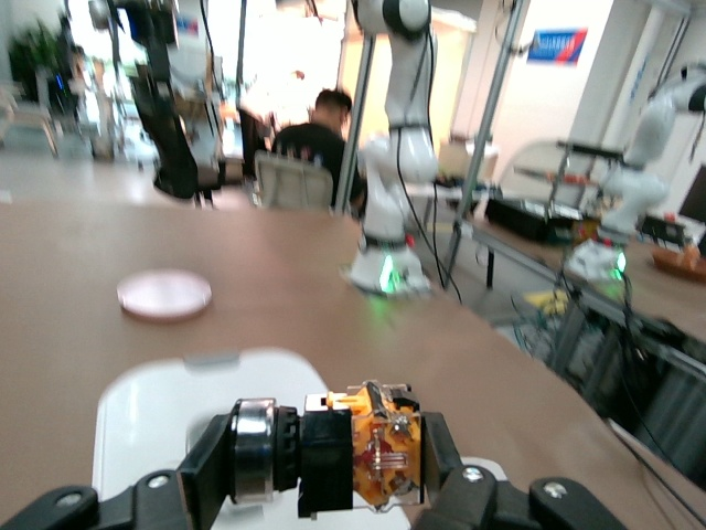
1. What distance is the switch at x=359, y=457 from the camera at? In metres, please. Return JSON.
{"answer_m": 0.137}
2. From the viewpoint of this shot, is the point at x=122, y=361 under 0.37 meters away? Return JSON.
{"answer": false}
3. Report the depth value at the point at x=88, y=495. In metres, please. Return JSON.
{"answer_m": 0.105}
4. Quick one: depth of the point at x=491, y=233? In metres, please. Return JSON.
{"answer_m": 1.987}
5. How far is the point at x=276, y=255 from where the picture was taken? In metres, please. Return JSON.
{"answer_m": 1.283}
